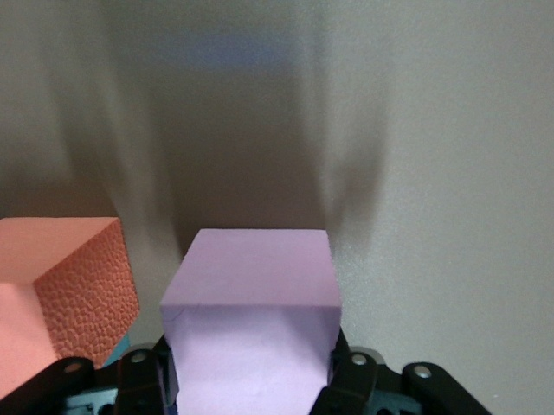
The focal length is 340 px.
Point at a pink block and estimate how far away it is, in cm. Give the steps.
Location: (251, 303)
Opposite edges: (164, 322), (339, 322)
Size in pixels = 339 − 164 = 175 px
Actual size ≈ 6.0 cm
Depth = focal length × actual size ÷ size in pixels = 340 × 6.0 ÷ 175 = 11.7 cm
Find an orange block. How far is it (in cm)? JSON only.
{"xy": [70, 303], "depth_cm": 13.3}
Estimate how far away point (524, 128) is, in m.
0.144
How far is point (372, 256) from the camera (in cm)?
16.9
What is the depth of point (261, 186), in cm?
15.8
